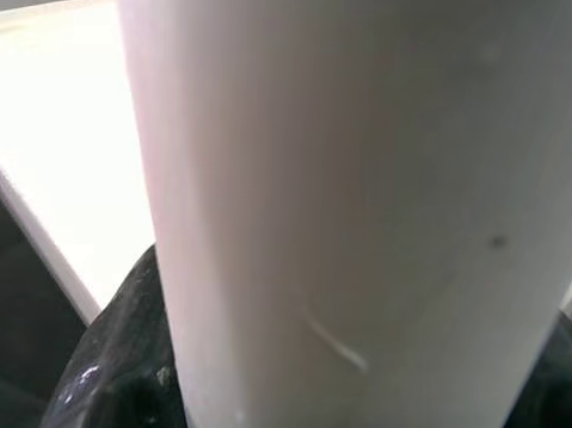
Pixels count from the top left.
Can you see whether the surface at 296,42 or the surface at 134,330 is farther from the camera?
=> The surface at 134,330
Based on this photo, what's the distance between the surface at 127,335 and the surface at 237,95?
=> 3 cm
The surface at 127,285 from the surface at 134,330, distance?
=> 1 cm
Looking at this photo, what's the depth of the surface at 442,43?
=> 4 cm
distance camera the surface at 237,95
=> 5 cm
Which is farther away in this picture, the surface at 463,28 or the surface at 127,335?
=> The surface at 127,335
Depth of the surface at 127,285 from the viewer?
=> 7 cm
